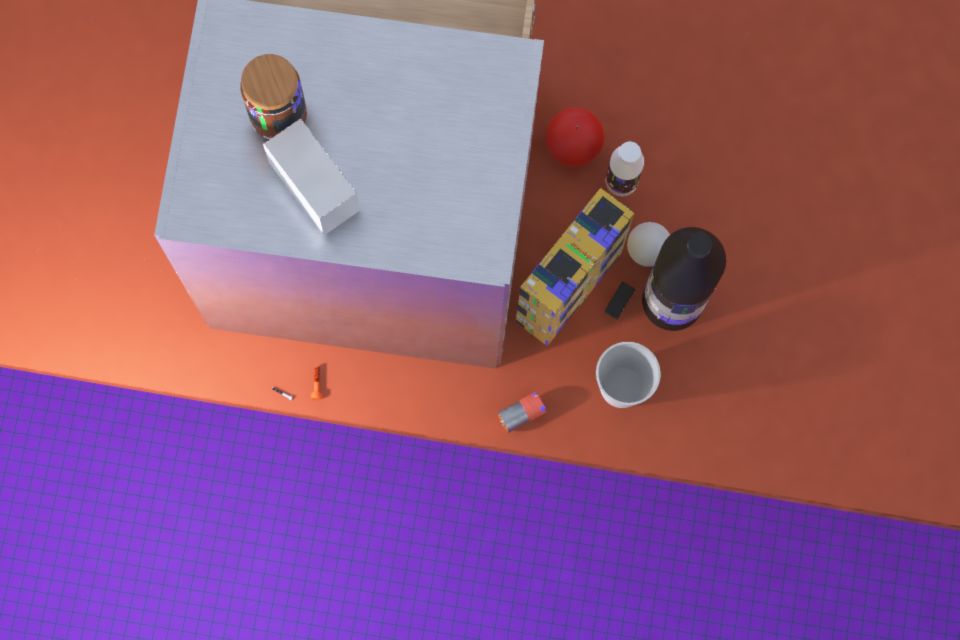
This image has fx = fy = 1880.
The camera sees the block at <619, 300> at a depth of 2.7 metres.
Depth-wise, of the spot at pixel <161, 447> and the spot at pixel <809, 211>, the nearer is the spot at pixel <809, 211>.
Taking depth into account, the jar at <272, 94> and the bottle at <625, 169> are 0.7 metres apart.
The actual distance between the spot at pixel <374, 332> and the block at <619, 300> is close to 0.4 metres.
From the lens, the bottle at <625, 169> is about 2.6 metres away.
The distance from the camera to the spot at pixel <374, 332> minus the distance to the jar at <272, 94> comes out to 0.4 metres.
Looking through the camera, the spot at pixel <418, 8> is about 2.4 metres away.
